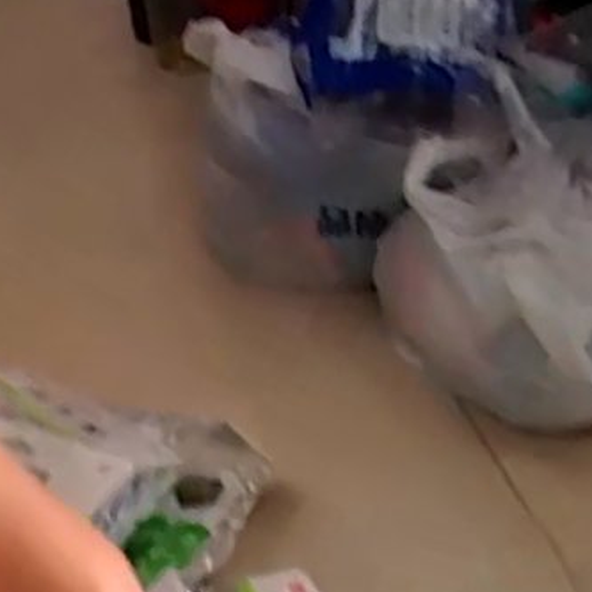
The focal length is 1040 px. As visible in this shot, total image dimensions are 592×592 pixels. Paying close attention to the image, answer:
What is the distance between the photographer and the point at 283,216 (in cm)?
100.8

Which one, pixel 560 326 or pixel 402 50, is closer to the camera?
pixel 560 326

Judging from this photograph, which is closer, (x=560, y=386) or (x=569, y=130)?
(x=560, y=386)

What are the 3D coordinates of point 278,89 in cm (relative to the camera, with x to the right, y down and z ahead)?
(-1.6, -18.4, 92.8)

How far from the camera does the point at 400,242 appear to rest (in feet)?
2.99

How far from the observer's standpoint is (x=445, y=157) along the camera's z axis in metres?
0.87

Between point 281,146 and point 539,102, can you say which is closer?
point 539,102

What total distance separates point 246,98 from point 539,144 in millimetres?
281

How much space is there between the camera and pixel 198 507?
689 millimetres

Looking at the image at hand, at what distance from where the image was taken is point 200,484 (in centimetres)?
71.0

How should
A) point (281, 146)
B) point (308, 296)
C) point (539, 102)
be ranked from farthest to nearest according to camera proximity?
point (308, 296) → point (281, 146) → point (539, 102)

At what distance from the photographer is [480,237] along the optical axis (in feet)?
2.69

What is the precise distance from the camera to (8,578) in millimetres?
346

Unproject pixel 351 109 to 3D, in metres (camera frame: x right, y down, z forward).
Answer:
(0.047, -0.160, 0.896)

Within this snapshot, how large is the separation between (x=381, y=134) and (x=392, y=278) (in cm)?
13.0

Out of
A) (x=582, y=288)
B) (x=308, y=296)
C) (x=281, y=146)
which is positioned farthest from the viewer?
(x=308, y=296)

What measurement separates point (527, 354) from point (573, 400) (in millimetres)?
50

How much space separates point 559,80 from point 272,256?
0.34 m

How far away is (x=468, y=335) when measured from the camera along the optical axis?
2.660 ft

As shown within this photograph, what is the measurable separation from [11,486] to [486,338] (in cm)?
49.5

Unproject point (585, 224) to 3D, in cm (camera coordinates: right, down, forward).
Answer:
(21.8, -5.4, 79.2)

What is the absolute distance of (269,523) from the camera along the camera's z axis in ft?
2.60

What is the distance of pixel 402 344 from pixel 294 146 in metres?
0.20
